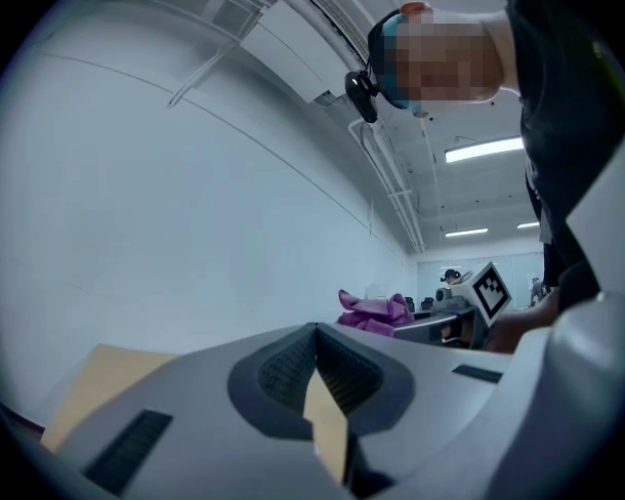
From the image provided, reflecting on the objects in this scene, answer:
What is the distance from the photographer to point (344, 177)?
1889 mm

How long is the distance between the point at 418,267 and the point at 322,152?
467.7 centimetres

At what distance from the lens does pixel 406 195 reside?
2.224 metres

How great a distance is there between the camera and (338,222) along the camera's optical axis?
1676 millimetres

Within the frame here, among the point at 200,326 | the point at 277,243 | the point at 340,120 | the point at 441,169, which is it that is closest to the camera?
the point at 200,326

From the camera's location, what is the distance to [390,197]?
2.334m

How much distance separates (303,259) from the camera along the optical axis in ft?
4.107

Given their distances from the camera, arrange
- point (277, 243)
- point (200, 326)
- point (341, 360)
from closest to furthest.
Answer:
1. point (341, 360)
2. point (200, 326)
3. point (277, 243)

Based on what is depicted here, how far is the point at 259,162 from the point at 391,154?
5.567 feet

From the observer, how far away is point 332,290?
149.6 cm

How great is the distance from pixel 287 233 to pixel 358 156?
2040mm

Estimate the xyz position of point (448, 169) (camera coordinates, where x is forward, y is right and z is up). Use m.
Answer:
(2.345, 2.810, 1.645)

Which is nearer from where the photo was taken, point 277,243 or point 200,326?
point 200,326

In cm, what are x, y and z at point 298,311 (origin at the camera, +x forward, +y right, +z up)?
(115.8, -10.8, -48.6)

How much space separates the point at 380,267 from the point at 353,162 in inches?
71.35

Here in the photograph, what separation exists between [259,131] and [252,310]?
1.309 metres

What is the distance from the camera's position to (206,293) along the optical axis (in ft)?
2.316

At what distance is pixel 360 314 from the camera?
0.607 feet

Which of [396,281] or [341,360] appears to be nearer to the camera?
[341,360]

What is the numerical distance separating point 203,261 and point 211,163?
22.83 inches

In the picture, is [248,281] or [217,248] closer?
[217,248]

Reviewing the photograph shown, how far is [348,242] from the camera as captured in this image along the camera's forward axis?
1808mm

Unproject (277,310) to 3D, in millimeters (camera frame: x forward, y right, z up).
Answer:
(1019, -244, -425)
